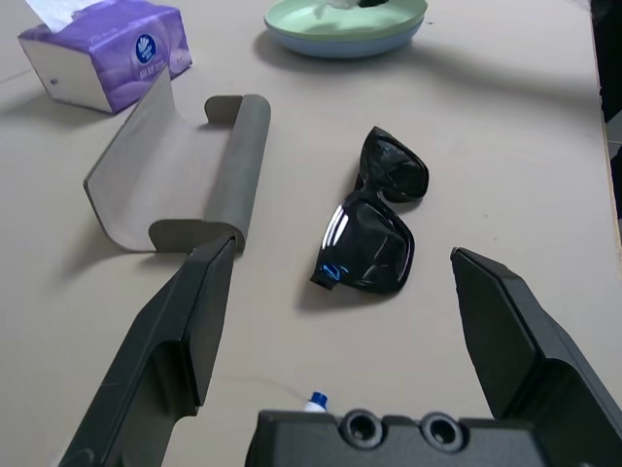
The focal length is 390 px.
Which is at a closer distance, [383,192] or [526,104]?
[383,192]

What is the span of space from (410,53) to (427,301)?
1.132ft

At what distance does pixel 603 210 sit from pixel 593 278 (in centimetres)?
6.7

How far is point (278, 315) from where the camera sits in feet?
0.708

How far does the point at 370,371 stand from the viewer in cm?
19.3

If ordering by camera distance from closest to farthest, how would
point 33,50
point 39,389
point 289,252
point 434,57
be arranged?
1. point 39,389
2. point 289,252
3. point 33,50
4. point 434,57

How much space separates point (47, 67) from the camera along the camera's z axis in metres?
0.358

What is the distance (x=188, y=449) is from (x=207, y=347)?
10.5cm

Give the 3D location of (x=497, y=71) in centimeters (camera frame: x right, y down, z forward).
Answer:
(20.2, -17.8, 41.0)

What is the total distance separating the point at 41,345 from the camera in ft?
0.676

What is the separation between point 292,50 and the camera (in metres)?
0.447

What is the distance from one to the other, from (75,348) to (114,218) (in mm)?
81

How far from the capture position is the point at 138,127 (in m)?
0.268

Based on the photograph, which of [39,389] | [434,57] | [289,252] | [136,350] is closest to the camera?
[136,350]

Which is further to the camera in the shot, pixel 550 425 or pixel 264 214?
pixel 264 214

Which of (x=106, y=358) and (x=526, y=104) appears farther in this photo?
(x=526, y=104)

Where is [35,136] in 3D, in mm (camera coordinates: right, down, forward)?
(-252, -91, 348)

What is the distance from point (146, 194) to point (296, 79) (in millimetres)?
218

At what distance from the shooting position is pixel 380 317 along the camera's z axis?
0.701 feet

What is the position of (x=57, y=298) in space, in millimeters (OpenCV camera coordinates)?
(-151, 37, 227)

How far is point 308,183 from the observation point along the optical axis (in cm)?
29.4

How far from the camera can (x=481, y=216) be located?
26.6cm

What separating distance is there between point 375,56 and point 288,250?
0.307m
